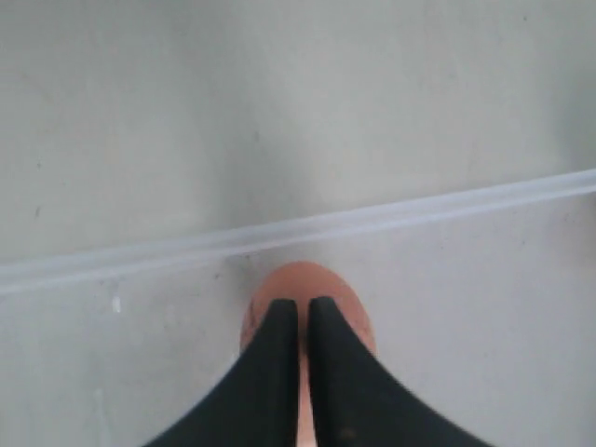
How much distance separates the camera from the spot at (115,408)? -> 16 centimetres.
From the camera's point of view, is the spot at (192,384) or the spot at (493,175) farther away? -> The spot at (493,175).
For this image, determine the depth of the spot at (141,206). -> 17 centimetres.
